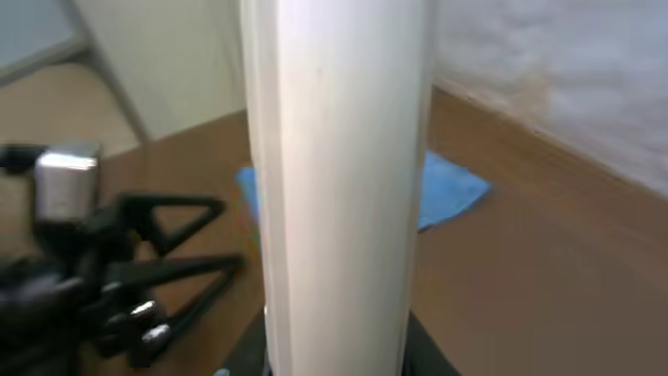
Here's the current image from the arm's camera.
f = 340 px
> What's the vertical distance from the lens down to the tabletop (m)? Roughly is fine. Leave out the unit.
0.36
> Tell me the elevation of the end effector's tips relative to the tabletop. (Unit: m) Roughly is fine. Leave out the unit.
0.27
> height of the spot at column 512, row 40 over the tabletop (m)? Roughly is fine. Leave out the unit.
0.13
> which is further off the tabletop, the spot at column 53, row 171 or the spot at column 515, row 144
spot at column 53, row 171
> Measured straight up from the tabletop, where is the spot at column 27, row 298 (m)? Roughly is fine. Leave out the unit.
0.20
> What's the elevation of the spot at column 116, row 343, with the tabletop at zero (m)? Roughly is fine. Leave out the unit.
0.17
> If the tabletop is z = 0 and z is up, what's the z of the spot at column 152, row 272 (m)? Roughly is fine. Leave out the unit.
0.21
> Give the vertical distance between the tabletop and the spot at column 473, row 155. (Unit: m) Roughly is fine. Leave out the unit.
0.00
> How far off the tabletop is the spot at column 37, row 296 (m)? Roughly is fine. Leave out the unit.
0.20
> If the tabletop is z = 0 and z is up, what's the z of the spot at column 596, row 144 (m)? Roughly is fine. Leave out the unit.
0.02
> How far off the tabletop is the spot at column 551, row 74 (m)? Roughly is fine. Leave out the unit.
0.10
